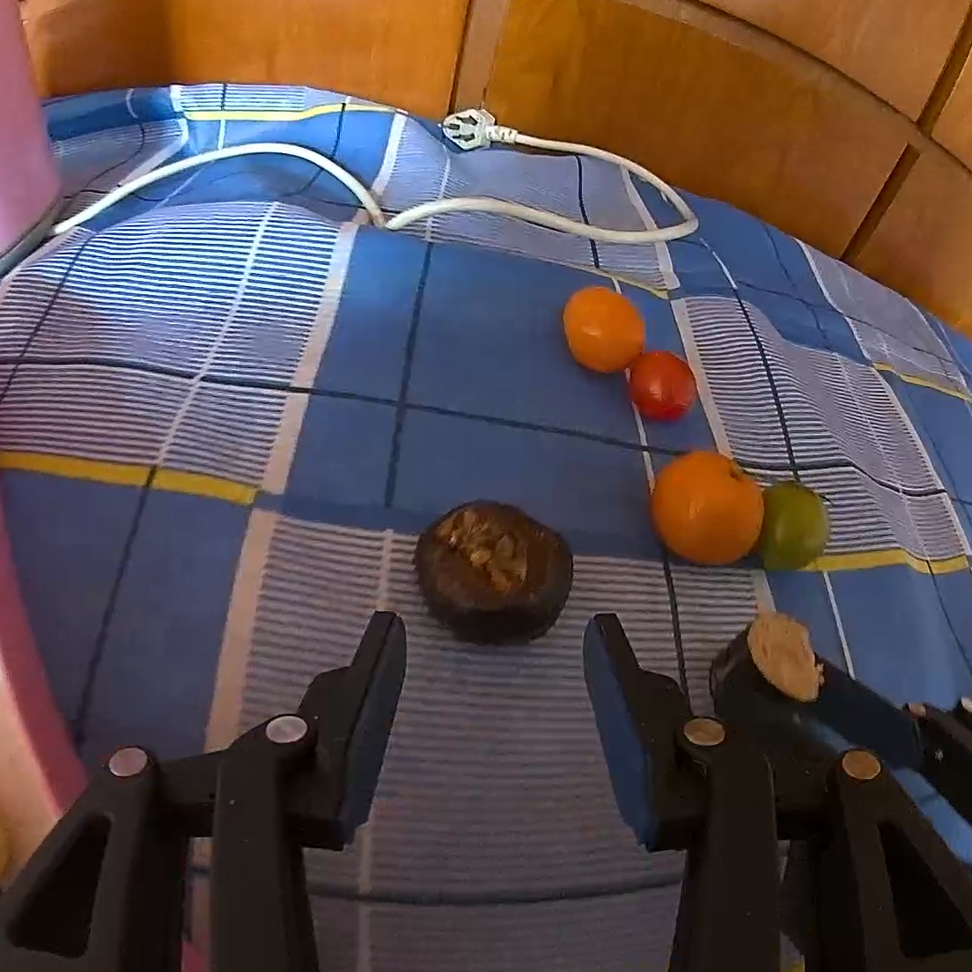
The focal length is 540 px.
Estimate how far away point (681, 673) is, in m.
0.154
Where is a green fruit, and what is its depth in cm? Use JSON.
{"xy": [797, 520], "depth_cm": 17.2}
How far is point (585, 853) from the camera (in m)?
0.115
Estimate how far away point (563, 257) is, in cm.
26.7
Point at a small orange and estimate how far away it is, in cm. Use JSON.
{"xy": [601, 321], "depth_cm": 20.9}
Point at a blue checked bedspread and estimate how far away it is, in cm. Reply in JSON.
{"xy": [244, 389], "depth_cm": 17.7}
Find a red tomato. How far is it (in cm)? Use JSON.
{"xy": [660, 381], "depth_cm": 20.6}
